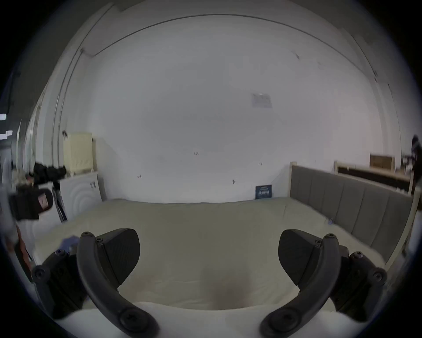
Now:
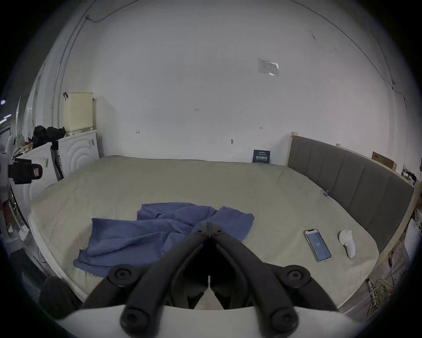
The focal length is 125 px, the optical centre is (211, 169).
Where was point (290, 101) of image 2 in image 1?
[285, 132]
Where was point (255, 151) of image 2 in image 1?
[257, 187]
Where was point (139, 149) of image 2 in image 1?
[142, 193]
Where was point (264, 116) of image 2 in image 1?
[262, 151]
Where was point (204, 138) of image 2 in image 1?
[206, 181]
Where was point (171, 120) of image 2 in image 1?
[172, 164]
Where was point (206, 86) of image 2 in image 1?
[204, 128]
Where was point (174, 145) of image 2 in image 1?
[177, 189]
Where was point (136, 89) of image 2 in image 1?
[135, 132]
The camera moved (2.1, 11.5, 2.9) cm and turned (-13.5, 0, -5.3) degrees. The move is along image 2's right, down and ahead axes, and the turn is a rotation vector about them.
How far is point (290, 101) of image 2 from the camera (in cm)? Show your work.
In image 1: (285, 132)
Lens distortion: too large to triangulate
Estimated depth ~ 97.8 cm
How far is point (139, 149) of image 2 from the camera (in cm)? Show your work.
In image 1: (142, 193)
Lens distortion: too large to triangulate
Estimated depth ~ 120.6 cm
